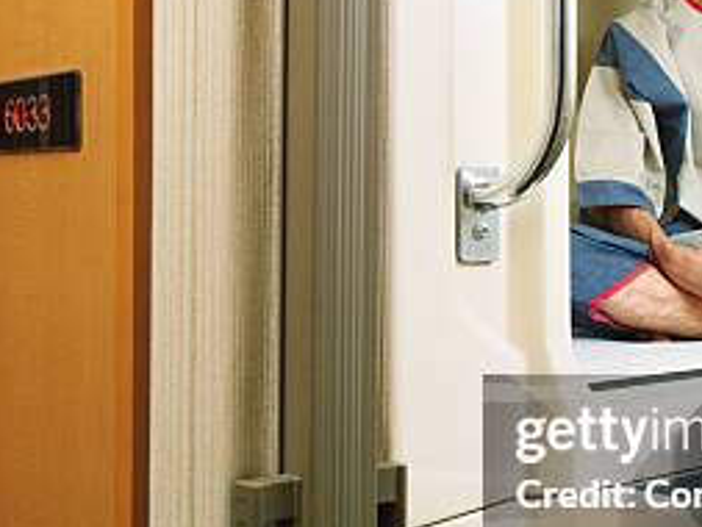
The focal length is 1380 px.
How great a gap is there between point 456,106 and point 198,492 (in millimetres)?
308

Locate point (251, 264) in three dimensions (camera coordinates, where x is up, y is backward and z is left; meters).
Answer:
(0.00, -0.92, 0.07)

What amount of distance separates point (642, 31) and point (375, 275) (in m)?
0.47

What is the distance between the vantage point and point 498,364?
3.11 ft

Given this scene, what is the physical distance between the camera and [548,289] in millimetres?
964

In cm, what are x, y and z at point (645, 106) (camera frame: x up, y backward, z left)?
(14, -121, -26)

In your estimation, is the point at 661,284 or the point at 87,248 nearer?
the point at 87,248

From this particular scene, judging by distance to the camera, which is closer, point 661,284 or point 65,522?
point 65,522

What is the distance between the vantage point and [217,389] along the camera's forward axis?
2.98 feet

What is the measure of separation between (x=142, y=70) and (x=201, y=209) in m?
0.10

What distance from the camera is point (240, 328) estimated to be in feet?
3.00

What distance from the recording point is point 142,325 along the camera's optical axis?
0.88 meters

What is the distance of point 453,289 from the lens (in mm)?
925

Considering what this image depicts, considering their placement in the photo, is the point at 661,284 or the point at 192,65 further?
the point at 661,284

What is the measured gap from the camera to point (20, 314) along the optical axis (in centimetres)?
104

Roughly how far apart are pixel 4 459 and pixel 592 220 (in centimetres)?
52

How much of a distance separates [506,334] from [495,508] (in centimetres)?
12

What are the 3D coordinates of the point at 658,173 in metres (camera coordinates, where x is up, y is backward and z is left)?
(0.08, -1.23, -0.27)

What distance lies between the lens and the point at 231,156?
0.90 m

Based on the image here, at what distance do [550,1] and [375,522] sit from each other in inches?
14.5

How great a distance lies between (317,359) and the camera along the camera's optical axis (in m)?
0.88
